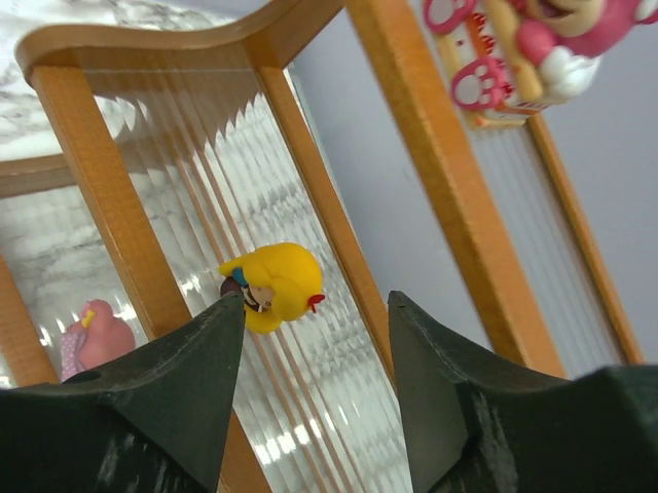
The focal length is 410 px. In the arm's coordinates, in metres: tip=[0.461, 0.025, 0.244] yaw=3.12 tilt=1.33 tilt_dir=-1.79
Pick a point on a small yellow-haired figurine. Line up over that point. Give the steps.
Small yellow-haired figurine: pixel (278, 277)
Spot straight below the gripper: (315, 301)
Offset right in the image ≈ -0.013 m
Offset up in the image ≈ 0.008 m
Image right, in the arm's axes = (cos(yaw), sin(yaw)) = (cos(3.12), sin(3.12)) = (-1.000, 0.022)
Image up, in the arm's axes = (-sin(yaw), cos(yaw)) = (-0.022, -1.000)
Move = offset right × image right + offset up × image up = -0.013 × (-1.000, 0.022) + 0.008 × (-0.022, -1.000) = (0.013, -0.008) m
New position = tip + move = (0.461, 0.025) + (0.013, -0.008) = (0.474, 0.017) m
Length of the move = √(0.013² + (-0.008)²) = 0.015 m
Lined up already (within 0.02 m)? 0.015 < 0.02, so yes
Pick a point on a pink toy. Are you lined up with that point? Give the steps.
Pink toy: pixel (101, 338)
Spot straight below the gripper: (315, 301)
Offset right in the image ≈ -0.045 m
Offset up in the image ≈ 0.003 m
Image right, in the arm's axes = (cos(yaw), sin(yaw)) = (cos(3.12), sin(3.12)) = (-1.000, 0.022)
Image up, in the arm's axes = (-sin(yaw), cos(yaw)) = (-0.022, -1.000)
Move = offset right × image right + offset up × image up = -0.045 × (-1.000, 0.022) + 0.003 × (-0.022, -1.000) = (0.045, -0.004) m
New position = tip + move = (0.461, 0.025) + (0.045, -0.004) = (0.506, 0.021) m
Length of the move = √(0.045² + (-0.004)²) = 0.045 m
Lined up (within 0.02 m)? 0.045 ≥ 0.02, so no
